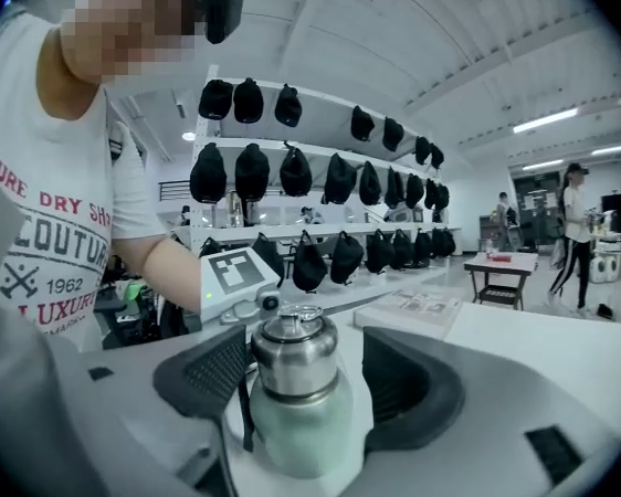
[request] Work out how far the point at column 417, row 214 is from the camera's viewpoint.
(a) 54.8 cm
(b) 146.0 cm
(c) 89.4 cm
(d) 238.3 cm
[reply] b
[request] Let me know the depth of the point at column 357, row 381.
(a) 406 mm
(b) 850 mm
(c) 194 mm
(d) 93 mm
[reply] c
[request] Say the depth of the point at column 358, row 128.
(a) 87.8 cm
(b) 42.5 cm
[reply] a
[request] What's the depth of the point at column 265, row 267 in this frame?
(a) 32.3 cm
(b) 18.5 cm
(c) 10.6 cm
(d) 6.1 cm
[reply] b
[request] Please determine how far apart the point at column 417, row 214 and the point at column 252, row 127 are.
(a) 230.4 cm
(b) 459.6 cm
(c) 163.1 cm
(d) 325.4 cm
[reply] c
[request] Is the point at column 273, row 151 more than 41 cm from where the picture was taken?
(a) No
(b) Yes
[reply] b
